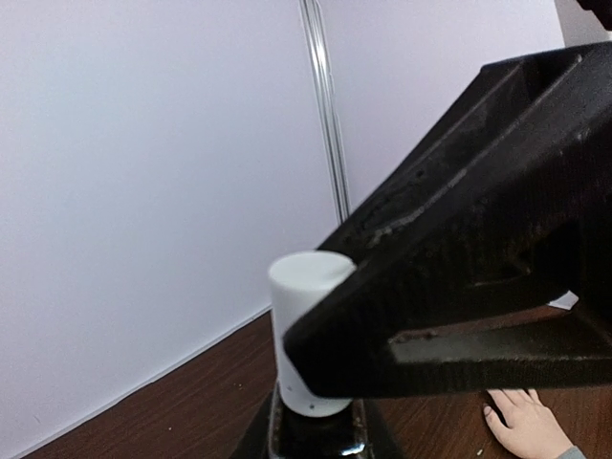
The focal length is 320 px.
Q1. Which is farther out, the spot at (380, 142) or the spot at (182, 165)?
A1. spot at (380, 142)

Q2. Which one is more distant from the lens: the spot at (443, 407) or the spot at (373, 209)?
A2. spot at (443, 407)

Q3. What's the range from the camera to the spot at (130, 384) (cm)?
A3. 52.3

